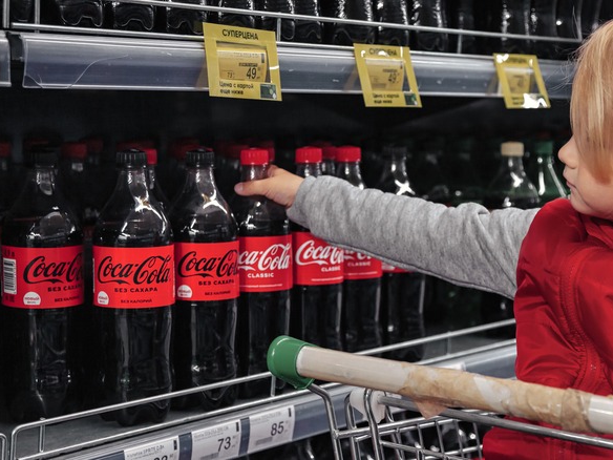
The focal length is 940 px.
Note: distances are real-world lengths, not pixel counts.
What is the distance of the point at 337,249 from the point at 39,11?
710mm

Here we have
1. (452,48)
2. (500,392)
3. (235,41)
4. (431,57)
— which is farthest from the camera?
(452,48)

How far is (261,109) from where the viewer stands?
2.19 m

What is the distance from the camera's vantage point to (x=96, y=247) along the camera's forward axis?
4.73 feet

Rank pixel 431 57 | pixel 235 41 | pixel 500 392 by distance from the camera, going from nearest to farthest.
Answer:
pixel 500 392 < pixel 235 41 < pixel 431 57

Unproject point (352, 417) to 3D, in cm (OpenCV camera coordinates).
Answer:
(5, 21, 103)

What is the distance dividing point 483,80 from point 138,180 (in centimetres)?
71

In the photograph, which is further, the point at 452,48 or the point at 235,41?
the point at 452,48

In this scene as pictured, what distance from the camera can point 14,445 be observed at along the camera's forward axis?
1.21 m

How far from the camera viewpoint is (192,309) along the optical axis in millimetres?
1598

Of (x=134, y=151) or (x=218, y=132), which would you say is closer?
(x=134, y=151)

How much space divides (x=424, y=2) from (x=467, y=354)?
75 centimetres

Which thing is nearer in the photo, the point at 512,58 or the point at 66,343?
the point at 66,343

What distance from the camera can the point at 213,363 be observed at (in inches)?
64.5

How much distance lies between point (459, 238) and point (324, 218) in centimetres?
22

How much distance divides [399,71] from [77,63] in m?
0.62

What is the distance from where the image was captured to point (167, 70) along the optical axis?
4.35ft

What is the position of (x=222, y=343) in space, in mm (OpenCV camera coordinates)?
(-146, 197, 1626)

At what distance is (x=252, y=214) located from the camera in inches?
64.8

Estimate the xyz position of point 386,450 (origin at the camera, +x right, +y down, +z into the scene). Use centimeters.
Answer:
(18, 48, 205)

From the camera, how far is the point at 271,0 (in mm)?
1629

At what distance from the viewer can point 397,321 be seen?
2045 millimetres

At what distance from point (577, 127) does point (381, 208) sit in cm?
44
